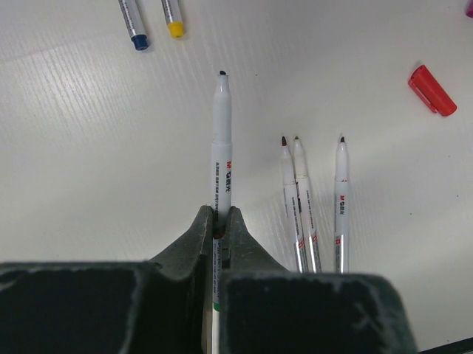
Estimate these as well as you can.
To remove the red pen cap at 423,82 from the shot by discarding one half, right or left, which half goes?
Right.
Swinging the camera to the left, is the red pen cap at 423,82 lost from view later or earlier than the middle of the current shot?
Earlier.
